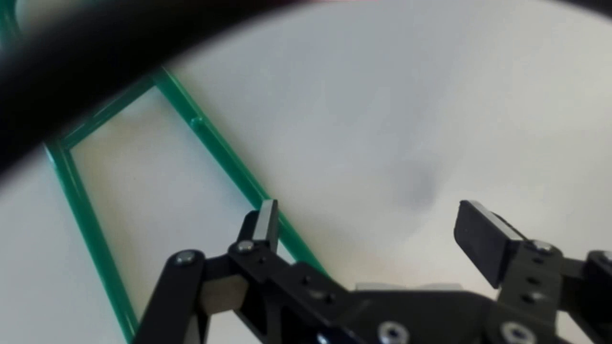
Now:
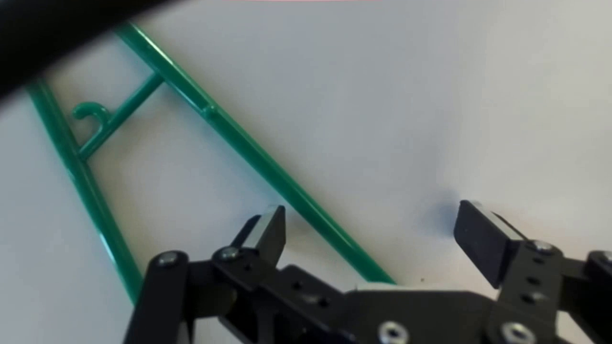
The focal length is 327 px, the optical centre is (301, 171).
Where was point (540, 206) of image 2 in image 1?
hidden
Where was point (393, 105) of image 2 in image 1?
[427, 132]
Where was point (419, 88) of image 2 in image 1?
[455, 122]
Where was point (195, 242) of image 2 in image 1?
[212, 211]
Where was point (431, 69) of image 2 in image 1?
[471, 107]
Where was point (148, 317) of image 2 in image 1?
on the gripper
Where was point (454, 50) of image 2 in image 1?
[498, 95]
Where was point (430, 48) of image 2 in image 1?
[477, 88]
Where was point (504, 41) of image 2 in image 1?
[544, 99]
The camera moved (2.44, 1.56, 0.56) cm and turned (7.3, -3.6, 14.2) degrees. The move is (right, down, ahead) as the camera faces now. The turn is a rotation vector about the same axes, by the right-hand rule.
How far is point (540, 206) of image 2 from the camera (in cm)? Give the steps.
In image 1: hidden, so can't triangulate
Depth ~ 15.9 cm
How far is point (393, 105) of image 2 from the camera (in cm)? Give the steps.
In image 1: (427, 132)
Lens distortion: small
Corrected for the turn = (427, 132) rotated by (-7.3, 3.6, -14.2) degrees = (441, 140)
Disparity in x = 441 - 393 = 48 px
Pixels from centre = 441 - 301 = 140 px
Depth = (focal length * move right - pixels from centre * move ahead) / disparity = (327 * 2.44 - 140 * 0.56) / 48 = (797.88 - 78.4) / 48 = 719.48 / 48 = 15.0 cm
